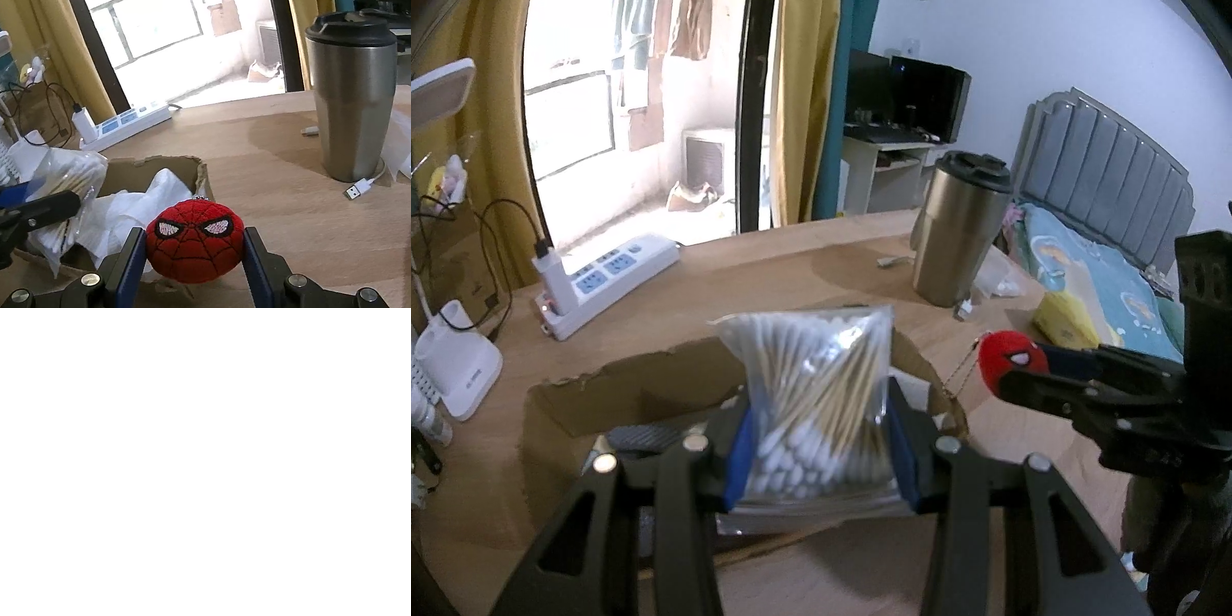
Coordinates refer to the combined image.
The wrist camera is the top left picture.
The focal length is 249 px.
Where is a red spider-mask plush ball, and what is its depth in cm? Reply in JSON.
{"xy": [195, 247], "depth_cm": 10.7}
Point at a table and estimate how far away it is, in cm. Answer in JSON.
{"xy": [297, 226], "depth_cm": 22.0}
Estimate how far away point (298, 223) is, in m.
0.223
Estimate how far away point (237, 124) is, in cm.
38.8
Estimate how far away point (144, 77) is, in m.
2.266
